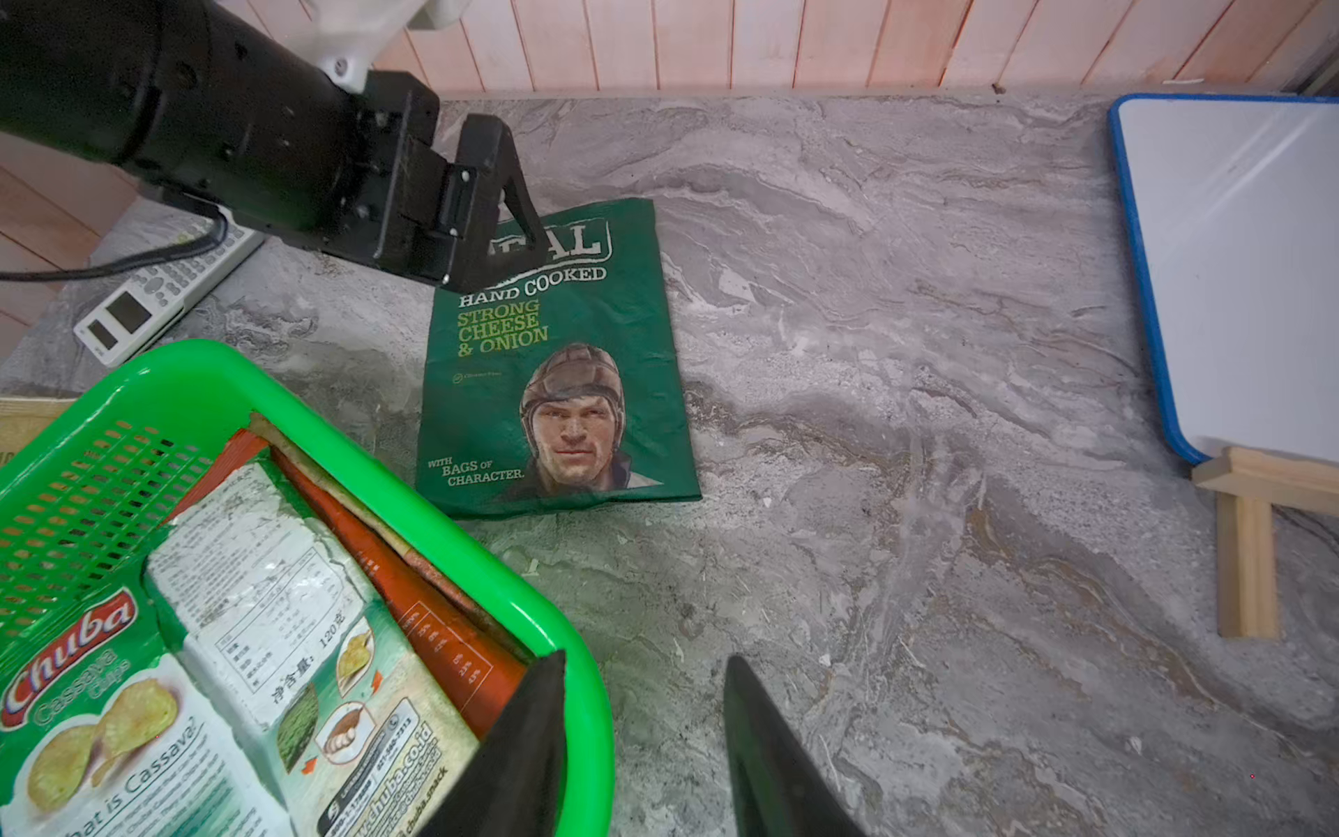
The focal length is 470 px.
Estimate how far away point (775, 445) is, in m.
0.310
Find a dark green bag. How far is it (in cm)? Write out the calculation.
Location: (555, 423)
Edges: (424, 383), (673, 347)
Size in pixels = √((673 − 424)² + (383 − 347)²) = 252 px
Real size ≈ 19.0 cm
Distance from the camera = focal length × real size ÷ size in pixels = 470 × 19.0 ÷ 252 = 35.4 cm
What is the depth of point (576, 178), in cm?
44.3
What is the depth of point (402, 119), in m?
0.180
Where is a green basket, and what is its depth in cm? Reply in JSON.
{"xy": [100, 478], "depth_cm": 29.2}
